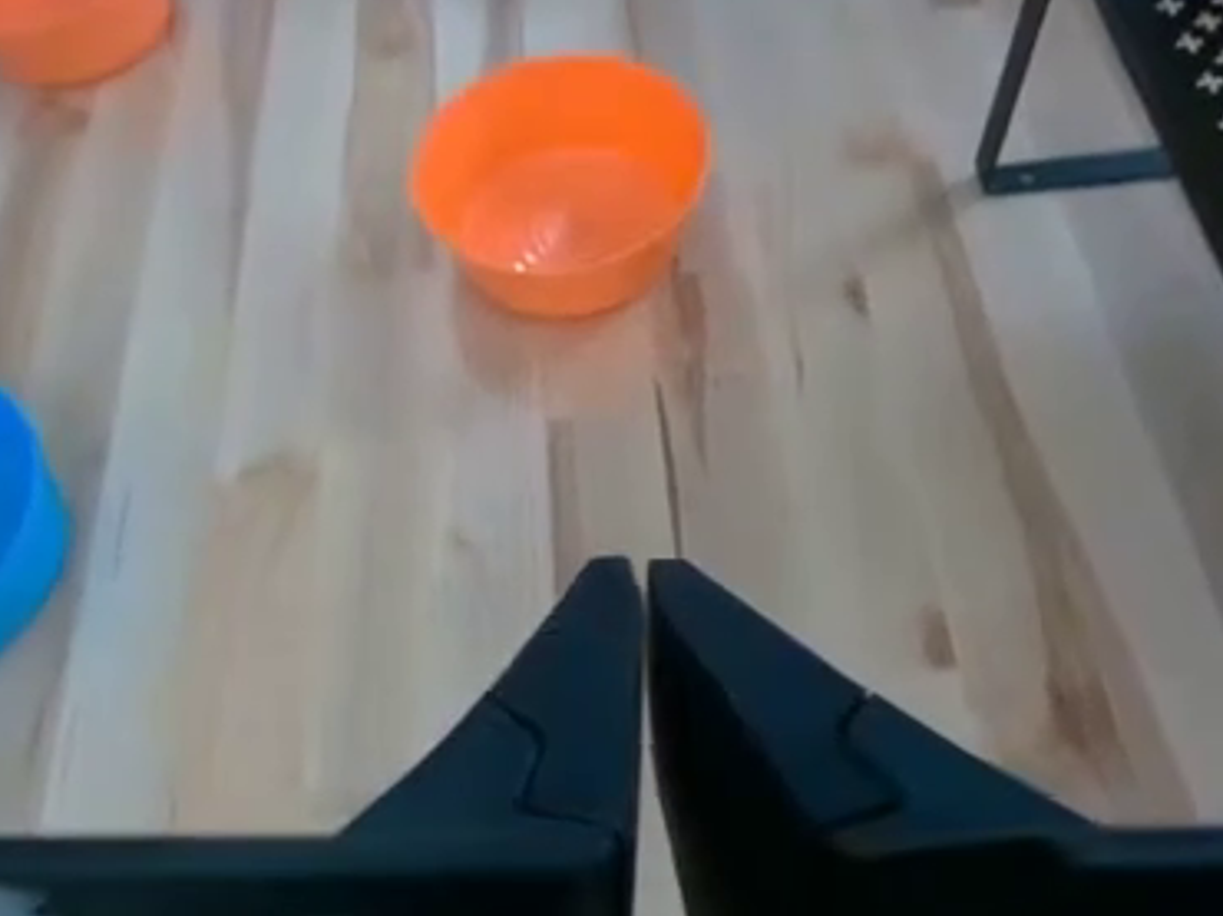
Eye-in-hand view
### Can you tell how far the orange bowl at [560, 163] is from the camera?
approximately 47.6cm

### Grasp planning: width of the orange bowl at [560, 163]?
approximately 11.1cm

